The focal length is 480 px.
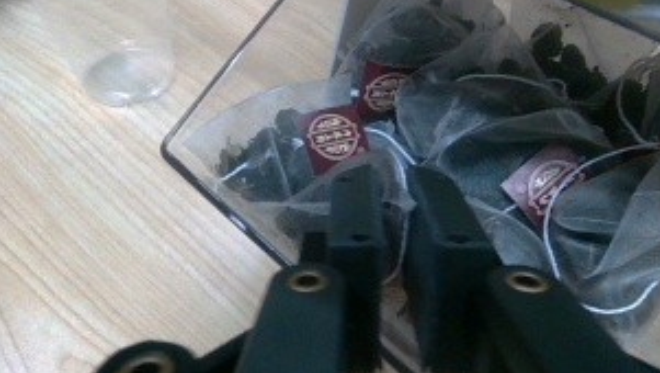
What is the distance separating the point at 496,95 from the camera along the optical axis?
12.8cm

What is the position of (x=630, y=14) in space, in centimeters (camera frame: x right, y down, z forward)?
(5.3, -3.0, 8.2)

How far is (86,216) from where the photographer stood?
0.209m

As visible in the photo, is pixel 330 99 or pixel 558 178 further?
pixel 330 99

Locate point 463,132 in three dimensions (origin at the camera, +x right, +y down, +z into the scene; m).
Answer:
(0.035, -0.014, 0.125)

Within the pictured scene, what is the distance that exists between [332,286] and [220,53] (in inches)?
9.46

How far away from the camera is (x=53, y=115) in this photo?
0.244 m

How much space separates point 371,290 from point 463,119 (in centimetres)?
6.6

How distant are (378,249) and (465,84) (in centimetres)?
7.4

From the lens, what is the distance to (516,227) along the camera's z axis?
12.1cm

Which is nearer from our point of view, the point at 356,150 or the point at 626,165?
the point at 626,165

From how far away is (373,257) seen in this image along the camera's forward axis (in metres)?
0.075

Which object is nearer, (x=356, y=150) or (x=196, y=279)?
(x=356, y=150)

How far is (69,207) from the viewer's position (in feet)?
0.694

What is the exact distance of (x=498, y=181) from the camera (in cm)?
12.7

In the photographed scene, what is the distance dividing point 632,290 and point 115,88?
23.4 centimetres

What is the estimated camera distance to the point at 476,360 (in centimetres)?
7.3

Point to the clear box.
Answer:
(240, 181)
